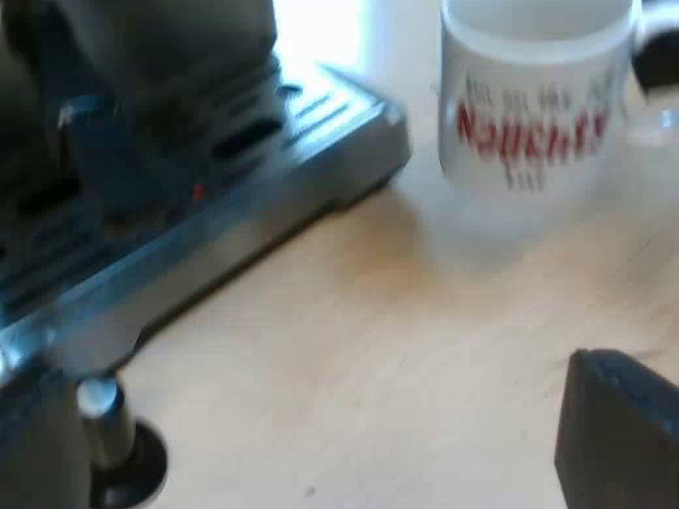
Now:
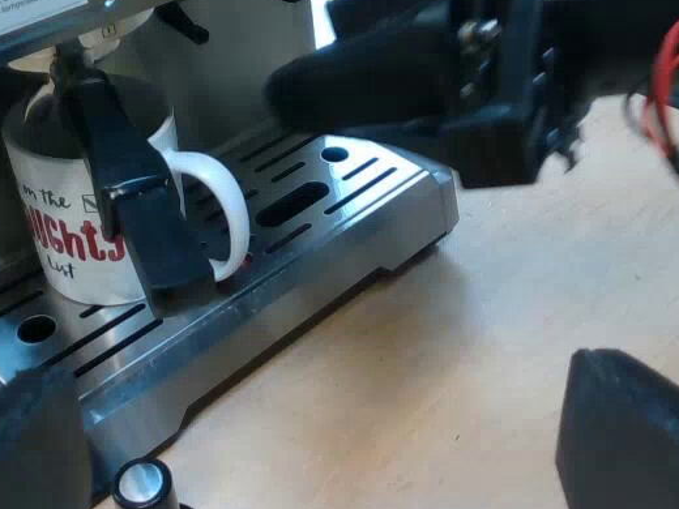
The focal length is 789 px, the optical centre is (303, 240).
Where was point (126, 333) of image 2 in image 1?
[78, 256]
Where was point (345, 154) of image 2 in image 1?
[301, 90]
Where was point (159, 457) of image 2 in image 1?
[115, 373]
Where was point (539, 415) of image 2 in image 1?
[480, 339]
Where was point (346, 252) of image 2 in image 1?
[300, 183]
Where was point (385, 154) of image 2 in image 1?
[341, 91]
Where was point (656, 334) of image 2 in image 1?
[594, 264]
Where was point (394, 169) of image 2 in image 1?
[349, 105]
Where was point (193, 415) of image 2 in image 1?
[148, 335]
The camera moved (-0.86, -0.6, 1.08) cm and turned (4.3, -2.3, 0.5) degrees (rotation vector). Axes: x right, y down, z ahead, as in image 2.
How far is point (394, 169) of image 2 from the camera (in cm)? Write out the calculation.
In image 1: (349, 105)
Lens distortion: small
With the camera's turn undone = (349, 105) rotated by (-4.3, 2.3, -0.5) degrees = (379, 164)
Shift in x = 379 - 394 = -15 px
Pixels from centre = 379 - 303 = 76 px
Depth = (focal length * move right - pixels from centre * move ahead) / shift = (789 * (-0.86) - 76 * 1.08) / (-15) = (-678.54 - 82.08) / (-15) = -760.62 / (-15) = 50.7 cm
